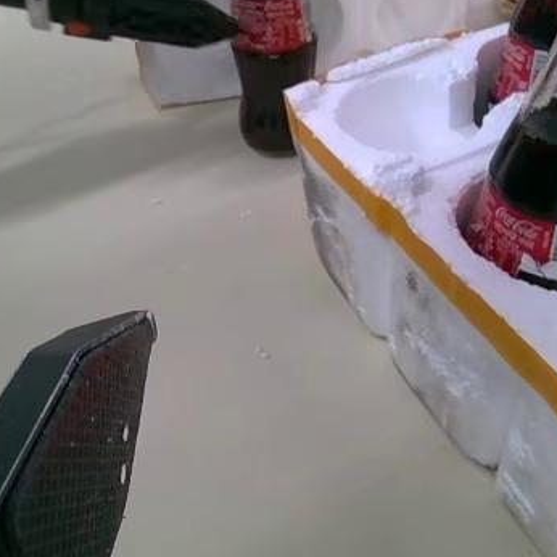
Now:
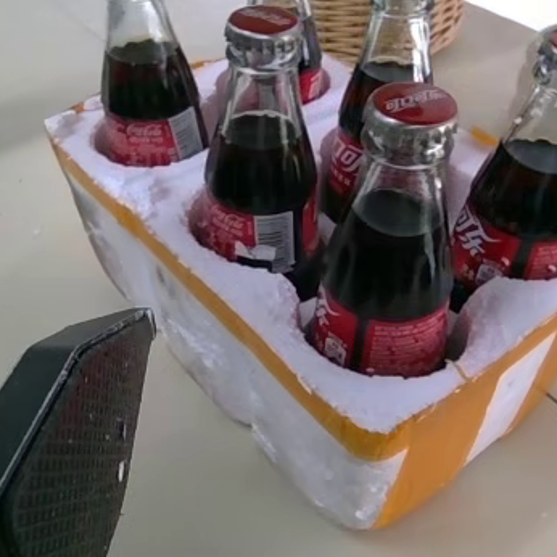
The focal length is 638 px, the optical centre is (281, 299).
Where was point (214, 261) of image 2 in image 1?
[495, 275]
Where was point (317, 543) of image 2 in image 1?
out of view
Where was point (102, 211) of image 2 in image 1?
[344, 199]
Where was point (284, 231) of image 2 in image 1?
out of view
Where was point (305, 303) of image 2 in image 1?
out of view
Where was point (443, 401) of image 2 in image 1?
out of view
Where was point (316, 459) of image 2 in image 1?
out of view
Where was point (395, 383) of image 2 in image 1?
out of view
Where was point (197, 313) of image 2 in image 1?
[458, 333]
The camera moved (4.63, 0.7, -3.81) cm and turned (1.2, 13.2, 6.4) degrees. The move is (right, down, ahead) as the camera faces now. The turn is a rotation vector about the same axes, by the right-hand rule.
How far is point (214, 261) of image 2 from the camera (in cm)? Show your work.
Same point in image 1: (495, 275)
Lens distortion: small
Corrected for the turn = (495, 275) rotated by (-1.2, -13.2, -6.4) degrees = (338, 275)
Disparity in x = 338 - 214 = 124 px
Pixels from centre = 338 - 281 = 57 px
Depth = (focal length * move right - pixels from centre * move ahead) / disparity = (638 * 4.63 - 57 * (-3.81)) / 124 = (2953.94 - (-217.17)) / 124 = 3171.11 / 124 = 25.6 cm
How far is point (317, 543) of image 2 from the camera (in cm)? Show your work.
Same point in image 1: out of view, so can't triangulate
Estimated depth ≈ 28.1 cm
